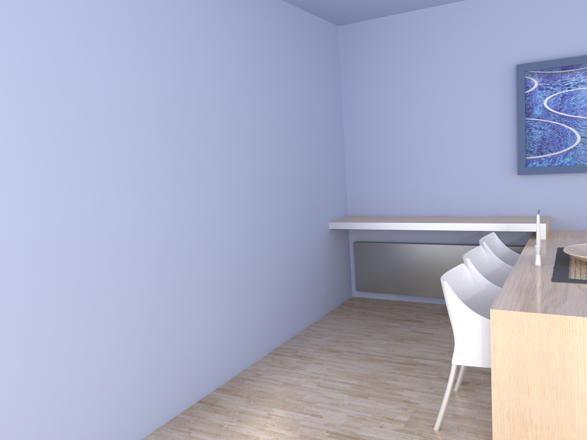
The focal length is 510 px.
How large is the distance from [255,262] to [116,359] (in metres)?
1.34

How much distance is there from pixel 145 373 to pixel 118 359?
22 centimetres

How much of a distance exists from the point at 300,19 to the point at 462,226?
85.9 inches

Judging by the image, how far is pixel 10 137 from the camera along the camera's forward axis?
2.11 metres

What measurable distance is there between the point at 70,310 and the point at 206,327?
1.02 meters

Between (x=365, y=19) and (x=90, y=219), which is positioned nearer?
(x=90, y=219)

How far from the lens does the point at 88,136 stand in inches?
96.4

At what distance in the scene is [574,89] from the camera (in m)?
3.98

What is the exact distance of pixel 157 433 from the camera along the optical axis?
280 cm

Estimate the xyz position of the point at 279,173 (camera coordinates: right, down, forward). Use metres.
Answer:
(-0.11, -0.37, 3.99)

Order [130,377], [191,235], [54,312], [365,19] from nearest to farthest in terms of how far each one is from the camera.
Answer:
[54,312]
[130,377]
[191,235]
[365,19]

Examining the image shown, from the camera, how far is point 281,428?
2772 mm

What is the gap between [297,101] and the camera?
4231 mm

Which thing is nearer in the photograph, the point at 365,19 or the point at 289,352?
the point at 289,352

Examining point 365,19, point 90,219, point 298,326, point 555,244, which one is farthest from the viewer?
point 365,19

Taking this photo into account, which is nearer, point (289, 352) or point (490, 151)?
point (289, 352)

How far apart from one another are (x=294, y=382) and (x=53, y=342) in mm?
1584

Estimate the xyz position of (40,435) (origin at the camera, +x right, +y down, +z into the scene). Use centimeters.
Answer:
(-111, 95, 224)

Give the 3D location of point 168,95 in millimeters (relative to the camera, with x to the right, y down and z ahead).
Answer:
(-717, -713, 2922)

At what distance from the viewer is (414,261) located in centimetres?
479

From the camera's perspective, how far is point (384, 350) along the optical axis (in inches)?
148

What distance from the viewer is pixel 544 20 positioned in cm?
407

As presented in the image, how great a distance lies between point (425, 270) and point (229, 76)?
257 cm
